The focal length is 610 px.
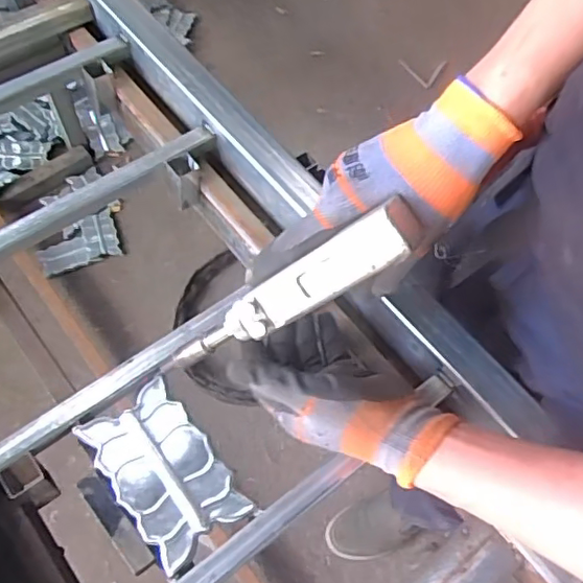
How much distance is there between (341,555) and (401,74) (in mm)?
1417

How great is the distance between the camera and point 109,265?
59.94 inches

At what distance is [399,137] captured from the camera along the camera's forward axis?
399 mm

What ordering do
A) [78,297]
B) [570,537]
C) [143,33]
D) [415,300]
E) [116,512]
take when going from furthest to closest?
1. [78,297]
2. [143,33]
3. [415,300]
4. [116,512]
5. [570,537]

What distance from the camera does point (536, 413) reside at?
482 millimetres

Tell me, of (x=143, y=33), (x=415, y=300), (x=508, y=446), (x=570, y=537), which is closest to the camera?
(x=570, y=537)

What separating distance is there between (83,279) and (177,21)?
95.2 centimetres

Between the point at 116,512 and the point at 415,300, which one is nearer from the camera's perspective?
the point at 116,512

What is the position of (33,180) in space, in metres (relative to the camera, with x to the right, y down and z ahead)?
(-0.678, -0.293, 1.597)

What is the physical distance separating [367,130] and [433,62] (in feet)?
1.139

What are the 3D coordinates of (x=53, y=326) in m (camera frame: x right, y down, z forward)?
(-0.568, 0.084, 1.448)

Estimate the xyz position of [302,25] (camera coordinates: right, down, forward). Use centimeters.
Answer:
(3.6, -87.4, 199.3)

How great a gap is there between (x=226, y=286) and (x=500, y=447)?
1083mm

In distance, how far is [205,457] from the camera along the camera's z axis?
477mm

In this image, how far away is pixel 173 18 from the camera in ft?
6.393

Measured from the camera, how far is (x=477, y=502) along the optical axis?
1.248 feet

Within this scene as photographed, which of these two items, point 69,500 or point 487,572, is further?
point 69,500

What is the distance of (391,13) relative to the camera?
6.735 ft

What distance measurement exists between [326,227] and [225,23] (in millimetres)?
1783

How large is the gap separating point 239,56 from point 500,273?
1572 mm

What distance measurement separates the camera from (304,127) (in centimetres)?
177.8

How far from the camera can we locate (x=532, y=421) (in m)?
0.481

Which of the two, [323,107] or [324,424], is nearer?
[324,424]
